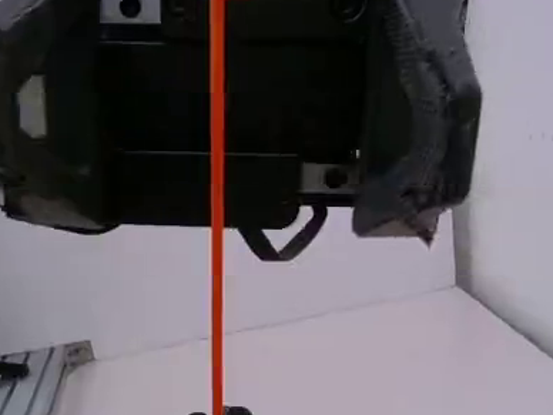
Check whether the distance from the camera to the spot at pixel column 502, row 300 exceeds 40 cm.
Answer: yep
